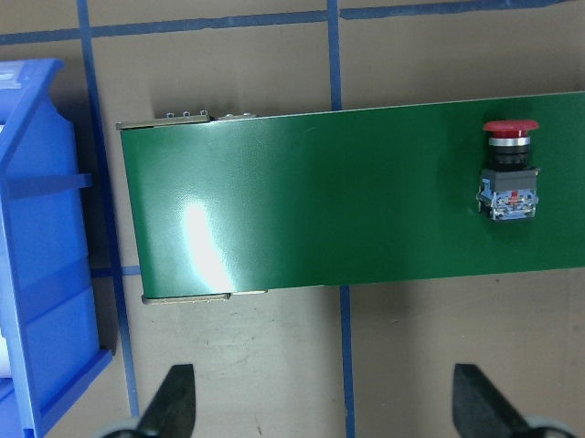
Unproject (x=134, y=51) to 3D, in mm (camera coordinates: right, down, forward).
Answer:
(-156, -165, 412)

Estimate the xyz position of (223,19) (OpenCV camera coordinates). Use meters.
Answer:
(-0.068, -0.193, 0.407)

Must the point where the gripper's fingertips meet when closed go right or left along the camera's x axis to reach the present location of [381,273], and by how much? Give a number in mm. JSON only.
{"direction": "right", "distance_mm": 64}

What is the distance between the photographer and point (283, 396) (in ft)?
1.542

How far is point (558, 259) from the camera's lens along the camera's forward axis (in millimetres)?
370

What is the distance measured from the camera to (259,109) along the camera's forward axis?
0.420 meters

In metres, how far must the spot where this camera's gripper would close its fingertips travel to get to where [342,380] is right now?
0.331

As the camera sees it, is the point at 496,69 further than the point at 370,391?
No

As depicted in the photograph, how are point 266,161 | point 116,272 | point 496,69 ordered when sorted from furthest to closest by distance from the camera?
point 116,272, point 496,69, point 266,161

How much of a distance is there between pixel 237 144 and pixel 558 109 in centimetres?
26.9

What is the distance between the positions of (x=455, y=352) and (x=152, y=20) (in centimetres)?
46.1

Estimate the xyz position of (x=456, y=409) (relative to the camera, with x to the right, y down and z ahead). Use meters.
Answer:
(0.054, 0.063, 0.142)

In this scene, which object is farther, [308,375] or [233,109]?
[308,375]

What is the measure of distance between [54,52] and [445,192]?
39.3 centimetres

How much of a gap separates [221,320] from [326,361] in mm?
123

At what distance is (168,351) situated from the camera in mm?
463

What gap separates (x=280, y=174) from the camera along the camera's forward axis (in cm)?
36.1

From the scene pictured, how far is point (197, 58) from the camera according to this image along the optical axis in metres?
0.413

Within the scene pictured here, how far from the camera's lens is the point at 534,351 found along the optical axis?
0.458m

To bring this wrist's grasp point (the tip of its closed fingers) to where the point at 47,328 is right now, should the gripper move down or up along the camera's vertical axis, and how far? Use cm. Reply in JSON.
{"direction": "down", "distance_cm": 3.4}

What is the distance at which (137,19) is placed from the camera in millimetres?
407

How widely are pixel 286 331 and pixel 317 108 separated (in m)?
0.237

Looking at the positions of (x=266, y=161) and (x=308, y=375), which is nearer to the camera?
(x=266, y=161)

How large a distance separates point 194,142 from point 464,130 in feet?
0.743

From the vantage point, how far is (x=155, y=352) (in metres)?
0.464

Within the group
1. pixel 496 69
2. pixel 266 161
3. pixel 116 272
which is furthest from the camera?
pixel 116 272

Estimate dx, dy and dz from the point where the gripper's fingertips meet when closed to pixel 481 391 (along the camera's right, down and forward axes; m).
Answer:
(0.043, -0.007, -0.035)
